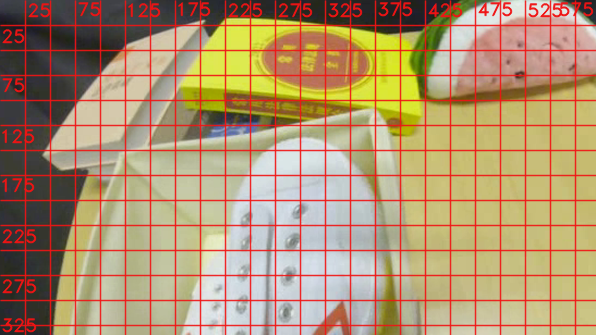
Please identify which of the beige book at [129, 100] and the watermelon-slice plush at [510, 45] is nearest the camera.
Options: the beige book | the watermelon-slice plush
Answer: the watermelon-slice plush
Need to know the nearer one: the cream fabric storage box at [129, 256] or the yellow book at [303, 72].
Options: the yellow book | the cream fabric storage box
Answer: the cream fabric storage box
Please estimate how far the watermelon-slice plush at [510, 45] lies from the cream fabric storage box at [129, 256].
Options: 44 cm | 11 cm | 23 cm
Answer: 44 cm
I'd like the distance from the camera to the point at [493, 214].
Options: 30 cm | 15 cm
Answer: 30 cm
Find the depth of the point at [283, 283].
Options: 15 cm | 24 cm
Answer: 15 cm
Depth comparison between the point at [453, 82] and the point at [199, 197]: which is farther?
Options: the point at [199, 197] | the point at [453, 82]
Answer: the point at [453, 82]
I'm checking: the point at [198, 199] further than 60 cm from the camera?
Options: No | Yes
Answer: No
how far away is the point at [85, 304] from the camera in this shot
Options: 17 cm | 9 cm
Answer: 17 cm
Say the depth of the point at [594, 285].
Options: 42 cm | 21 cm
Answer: 21 cm
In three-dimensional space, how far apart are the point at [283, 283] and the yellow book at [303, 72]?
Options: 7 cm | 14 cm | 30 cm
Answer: 30 cm
